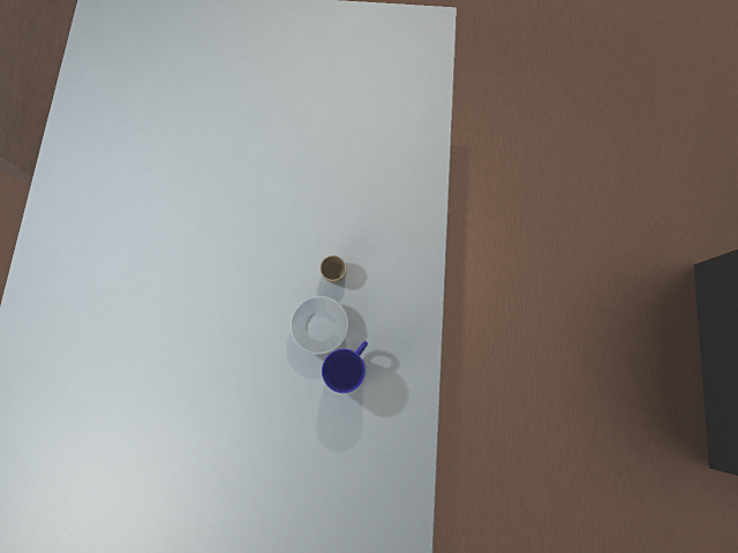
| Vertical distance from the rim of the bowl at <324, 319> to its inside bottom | 0.035 m |
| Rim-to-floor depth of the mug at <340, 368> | 0.077 m |
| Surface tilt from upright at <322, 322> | 90 degrees |
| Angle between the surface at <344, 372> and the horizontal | 0 degrees |
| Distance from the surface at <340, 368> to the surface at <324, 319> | 0.107 m |
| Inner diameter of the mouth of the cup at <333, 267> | 0.051 m |
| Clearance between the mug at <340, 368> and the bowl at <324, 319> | 0.008 m |
